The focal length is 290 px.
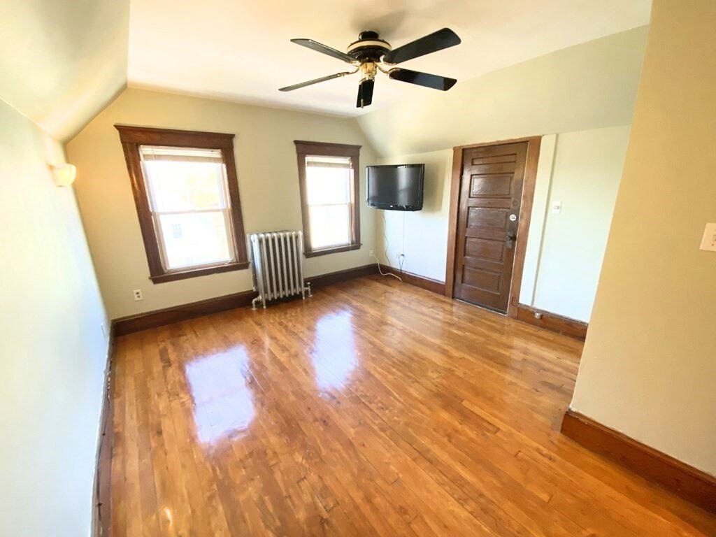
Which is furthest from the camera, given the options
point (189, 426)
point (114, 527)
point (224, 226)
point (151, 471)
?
point (224, 226)

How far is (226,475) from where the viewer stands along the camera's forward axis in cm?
156

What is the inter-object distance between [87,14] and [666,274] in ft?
8.96

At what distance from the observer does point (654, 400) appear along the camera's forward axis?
147cm

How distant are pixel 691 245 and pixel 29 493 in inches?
99.9

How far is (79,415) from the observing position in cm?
140

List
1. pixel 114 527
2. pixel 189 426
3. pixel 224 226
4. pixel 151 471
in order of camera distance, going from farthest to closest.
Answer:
pixel 224 226 > pixel 189 426 > pixel 151 471 > pixel 114 527

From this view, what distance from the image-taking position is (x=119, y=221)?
2889 mm

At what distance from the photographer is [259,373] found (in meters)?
2.42

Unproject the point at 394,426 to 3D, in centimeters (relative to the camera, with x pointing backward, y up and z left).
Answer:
(-187, -101, -23)

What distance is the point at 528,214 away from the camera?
308 centimetres

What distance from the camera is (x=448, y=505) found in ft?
4.58

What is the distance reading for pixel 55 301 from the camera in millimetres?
1409

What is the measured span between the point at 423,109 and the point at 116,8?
9.22ft

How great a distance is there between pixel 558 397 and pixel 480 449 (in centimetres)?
85

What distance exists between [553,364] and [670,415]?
107 centimetres

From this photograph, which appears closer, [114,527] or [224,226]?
[114,527]

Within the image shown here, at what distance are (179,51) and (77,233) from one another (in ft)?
5.37

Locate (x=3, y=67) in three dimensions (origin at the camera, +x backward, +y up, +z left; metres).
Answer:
(-1.03, 0.71, 1.26)

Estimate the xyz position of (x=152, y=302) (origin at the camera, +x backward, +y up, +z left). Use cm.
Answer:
(-318, -37, 226)

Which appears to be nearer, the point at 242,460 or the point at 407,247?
the point at 242,460

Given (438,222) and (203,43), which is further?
(438,222)

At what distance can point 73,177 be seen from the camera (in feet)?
6.72
